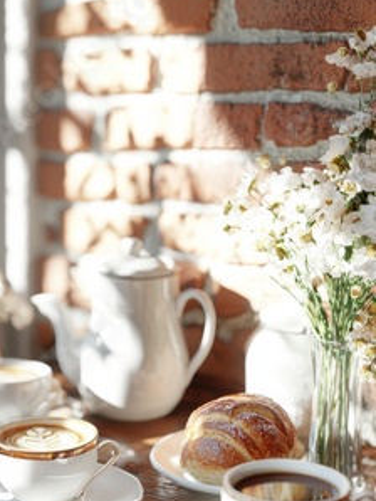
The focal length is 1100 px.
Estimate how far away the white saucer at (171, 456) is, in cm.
128.2
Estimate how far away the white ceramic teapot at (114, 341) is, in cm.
143.3
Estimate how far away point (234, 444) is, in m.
1.22
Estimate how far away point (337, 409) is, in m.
1.23
